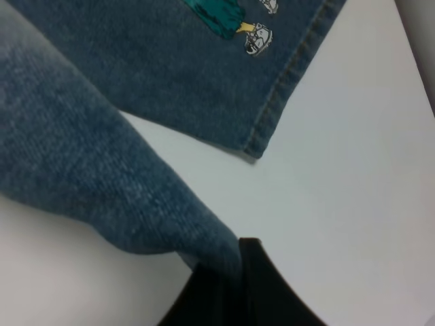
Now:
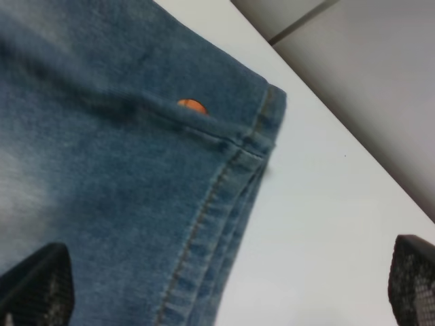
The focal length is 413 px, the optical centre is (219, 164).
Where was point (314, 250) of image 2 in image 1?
[351, 95]
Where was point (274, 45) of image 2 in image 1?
out of view
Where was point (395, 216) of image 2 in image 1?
[412, 91]
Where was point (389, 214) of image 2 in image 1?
[408, 88]
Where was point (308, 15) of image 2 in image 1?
out of view
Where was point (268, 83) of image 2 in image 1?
out of view
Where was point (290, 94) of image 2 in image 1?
out of view
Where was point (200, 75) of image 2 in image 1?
out of view
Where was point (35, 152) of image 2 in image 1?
out of view
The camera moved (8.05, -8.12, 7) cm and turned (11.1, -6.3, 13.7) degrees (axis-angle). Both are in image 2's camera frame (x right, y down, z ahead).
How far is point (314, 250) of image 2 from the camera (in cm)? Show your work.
In image 1: (351, 95)
Lens distortion: small
Corrected for the turn = (351, 95) rotated by (-11.1, 6.3, -13.7) degrees = (388, 139)
Parallax in y = 139 - 250 = -111 px
Pixels from centre = 139 - 164 = -25 px
Depth = (focal length × move down - pixels from centre × move ahead) / parallax = (413 × (-8.12) - (-25) × 7) / (-111) = (-3353.56 - (-175)) / (-111) = -3178.56 / (-111) = 28.6 cm
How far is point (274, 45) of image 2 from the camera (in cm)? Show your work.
In image 1: out of view, so can't triangulate
Estimated depth ≈ 30.7 cm
